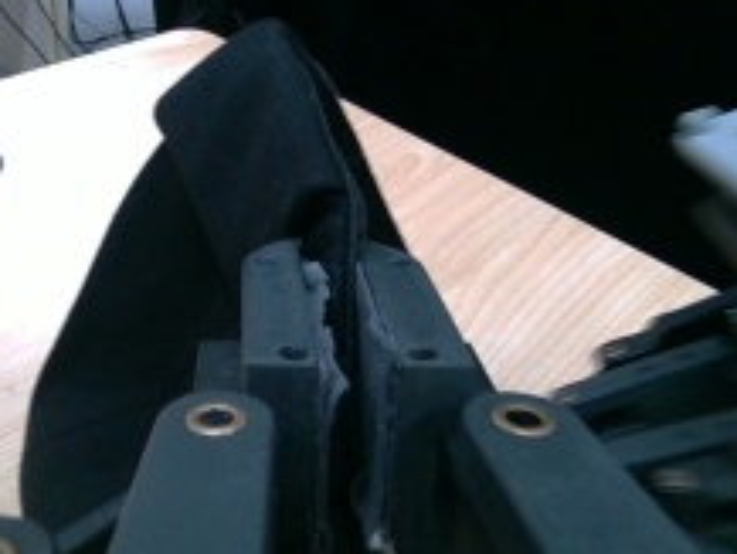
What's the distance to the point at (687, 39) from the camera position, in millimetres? 853 millimetres
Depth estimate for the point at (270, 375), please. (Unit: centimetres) 8.0 centimetres
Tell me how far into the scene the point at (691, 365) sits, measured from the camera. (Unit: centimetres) 21.3 centimetres
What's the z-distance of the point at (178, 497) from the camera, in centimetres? 6.0 centimetres
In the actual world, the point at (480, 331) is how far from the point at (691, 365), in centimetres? 15.5 centimetres
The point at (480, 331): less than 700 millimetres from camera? yes
